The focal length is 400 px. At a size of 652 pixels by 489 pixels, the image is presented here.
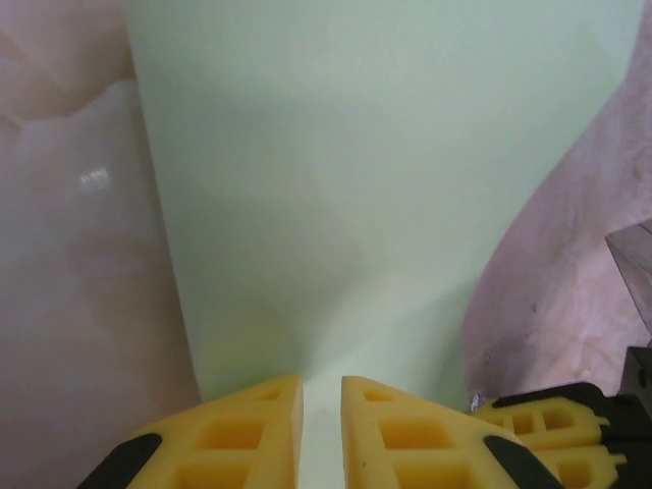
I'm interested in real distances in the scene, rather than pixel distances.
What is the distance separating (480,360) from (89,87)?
16.7 centimetres

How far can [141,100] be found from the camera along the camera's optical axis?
0.246 feet

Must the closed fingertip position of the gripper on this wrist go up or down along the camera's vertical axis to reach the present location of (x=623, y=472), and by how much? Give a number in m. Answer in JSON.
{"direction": "down", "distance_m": 0.028}

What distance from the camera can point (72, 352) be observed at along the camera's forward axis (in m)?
0.074

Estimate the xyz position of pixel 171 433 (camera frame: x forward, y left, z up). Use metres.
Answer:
(0.064, 0.024, -0.030)

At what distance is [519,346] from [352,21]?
0.167 metres

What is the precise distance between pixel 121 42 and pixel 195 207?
32 mm

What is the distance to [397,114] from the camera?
11.1 cm

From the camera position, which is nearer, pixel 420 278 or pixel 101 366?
pixel 101 366

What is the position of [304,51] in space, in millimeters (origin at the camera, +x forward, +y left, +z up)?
(88, 3, 43)

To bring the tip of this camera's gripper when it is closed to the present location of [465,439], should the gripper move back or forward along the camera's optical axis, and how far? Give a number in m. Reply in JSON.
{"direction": "back", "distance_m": 0.031}

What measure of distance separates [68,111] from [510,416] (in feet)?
0.538

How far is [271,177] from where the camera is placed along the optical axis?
8.8cm

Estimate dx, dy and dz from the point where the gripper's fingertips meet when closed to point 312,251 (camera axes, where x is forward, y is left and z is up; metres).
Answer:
(0.003, 0.003, 0.033)

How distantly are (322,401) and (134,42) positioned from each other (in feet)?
0.306

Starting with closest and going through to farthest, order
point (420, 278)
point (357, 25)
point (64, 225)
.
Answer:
point (64, 225) < point (357, 25) < point (420, 278)

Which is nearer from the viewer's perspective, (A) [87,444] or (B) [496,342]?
(A) [87,444]

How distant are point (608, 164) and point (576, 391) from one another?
0.523 ft

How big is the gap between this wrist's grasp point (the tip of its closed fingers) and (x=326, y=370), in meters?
0.013

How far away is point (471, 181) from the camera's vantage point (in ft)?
0.476

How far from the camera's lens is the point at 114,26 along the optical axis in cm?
7.1

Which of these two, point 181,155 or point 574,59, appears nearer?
point 181,155

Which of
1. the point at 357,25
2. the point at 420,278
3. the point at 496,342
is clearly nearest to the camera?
the point at 357,25

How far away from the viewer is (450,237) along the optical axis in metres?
0.140

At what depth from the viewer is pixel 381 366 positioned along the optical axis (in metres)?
0.123

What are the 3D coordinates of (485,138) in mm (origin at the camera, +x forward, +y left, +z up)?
(146, -61, 40)

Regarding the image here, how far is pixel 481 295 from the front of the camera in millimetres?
164
